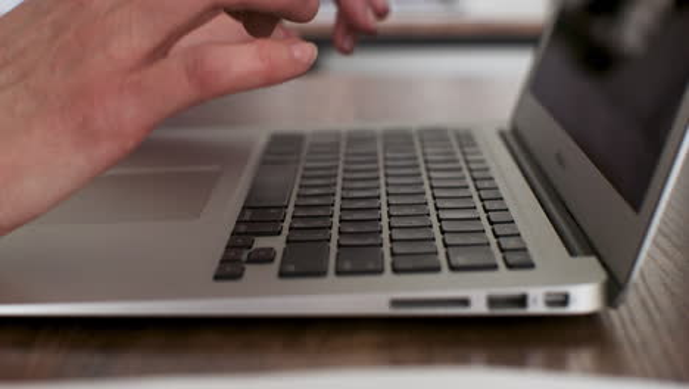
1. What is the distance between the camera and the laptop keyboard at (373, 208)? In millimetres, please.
447 mm
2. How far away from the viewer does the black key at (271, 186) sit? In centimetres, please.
48.6 cm
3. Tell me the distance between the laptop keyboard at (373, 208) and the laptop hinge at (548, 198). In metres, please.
0.070 m
